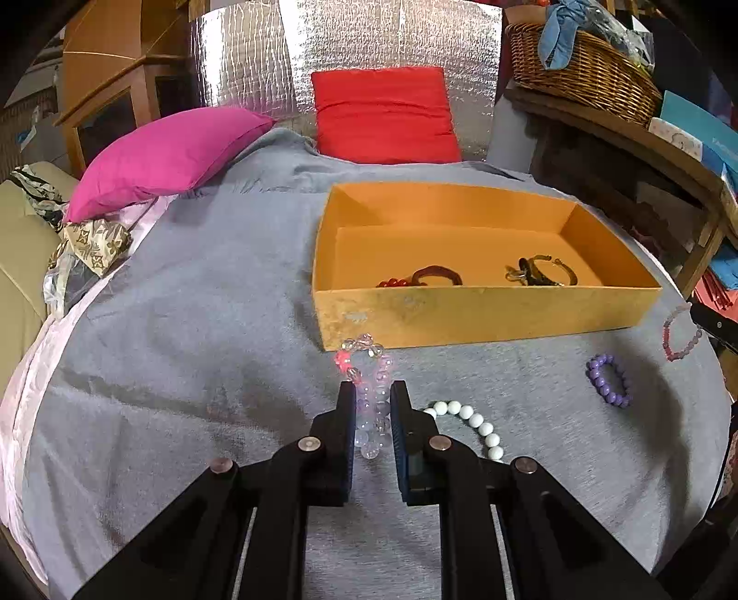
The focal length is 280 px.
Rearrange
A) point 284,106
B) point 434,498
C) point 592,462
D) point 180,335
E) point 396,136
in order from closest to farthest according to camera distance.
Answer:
point 434,498, point 592,462, point 180,335, point 396,136, point 284,106

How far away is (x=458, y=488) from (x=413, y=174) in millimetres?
578

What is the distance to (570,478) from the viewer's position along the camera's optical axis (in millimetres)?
136

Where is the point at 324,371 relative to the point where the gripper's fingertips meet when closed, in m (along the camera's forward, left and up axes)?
(0.081, 0.034, -0.007)

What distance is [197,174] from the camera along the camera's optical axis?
0.986ft

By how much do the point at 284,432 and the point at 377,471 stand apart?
6.8cm

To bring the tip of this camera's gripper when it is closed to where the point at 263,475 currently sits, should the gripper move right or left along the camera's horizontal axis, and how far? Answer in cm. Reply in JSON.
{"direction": "left", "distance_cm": 2.9}

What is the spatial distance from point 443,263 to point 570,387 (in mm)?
182

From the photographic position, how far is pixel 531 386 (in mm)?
191

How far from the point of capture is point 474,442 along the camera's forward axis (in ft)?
0.55

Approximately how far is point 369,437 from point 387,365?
3.3cm

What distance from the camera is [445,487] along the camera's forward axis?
0.06 metres

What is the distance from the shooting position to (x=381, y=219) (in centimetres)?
34.8

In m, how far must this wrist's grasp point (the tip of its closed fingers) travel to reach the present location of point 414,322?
0.08

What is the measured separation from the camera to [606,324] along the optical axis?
8.49 inches

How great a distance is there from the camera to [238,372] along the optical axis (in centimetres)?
20.9

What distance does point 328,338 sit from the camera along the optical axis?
207 mm

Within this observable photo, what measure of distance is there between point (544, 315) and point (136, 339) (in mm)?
395

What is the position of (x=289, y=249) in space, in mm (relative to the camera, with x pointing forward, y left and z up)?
(327, 96, 81)

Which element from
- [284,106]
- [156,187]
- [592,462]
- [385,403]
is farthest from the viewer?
[284,106]

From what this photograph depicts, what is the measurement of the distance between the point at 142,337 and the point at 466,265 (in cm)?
36.2

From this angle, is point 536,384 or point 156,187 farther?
point 156,187

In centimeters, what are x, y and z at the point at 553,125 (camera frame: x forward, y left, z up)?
(71.4, -69.8, 72.3)

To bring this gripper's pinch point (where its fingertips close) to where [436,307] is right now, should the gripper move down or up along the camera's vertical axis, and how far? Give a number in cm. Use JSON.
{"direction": "up", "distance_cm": 4.1}

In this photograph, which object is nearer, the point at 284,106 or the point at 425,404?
the point at 425,404

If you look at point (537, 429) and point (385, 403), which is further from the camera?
point (537, 429)

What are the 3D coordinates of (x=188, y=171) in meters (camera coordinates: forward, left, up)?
(0.293, 0.248, 0.200)
